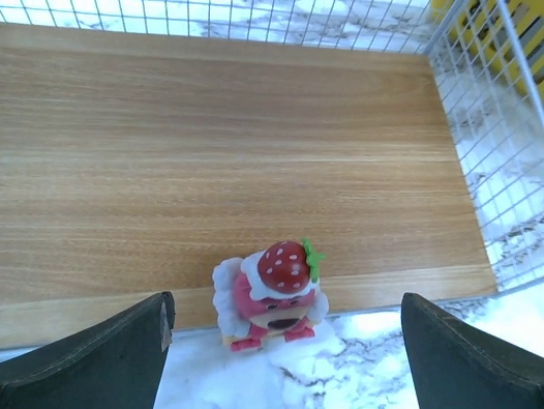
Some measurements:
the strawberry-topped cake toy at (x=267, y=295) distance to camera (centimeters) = 16.2
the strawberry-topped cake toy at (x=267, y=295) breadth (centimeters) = 4.9
